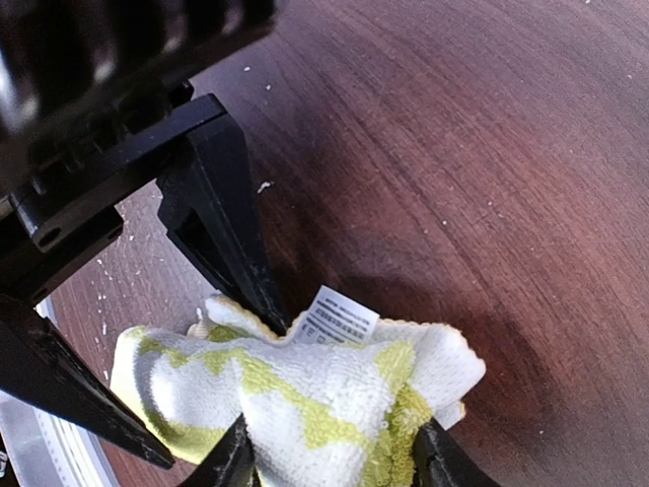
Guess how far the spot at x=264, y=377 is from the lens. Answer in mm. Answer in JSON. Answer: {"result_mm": 77}
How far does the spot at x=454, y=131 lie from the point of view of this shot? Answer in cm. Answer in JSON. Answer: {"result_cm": 11.1}
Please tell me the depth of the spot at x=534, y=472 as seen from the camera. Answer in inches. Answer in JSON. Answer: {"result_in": 3.4}
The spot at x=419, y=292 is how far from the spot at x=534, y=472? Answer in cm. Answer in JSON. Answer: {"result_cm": 8.0}
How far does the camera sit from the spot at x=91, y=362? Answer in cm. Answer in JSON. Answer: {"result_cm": 20.3}
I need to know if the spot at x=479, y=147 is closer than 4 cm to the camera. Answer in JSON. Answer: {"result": false}
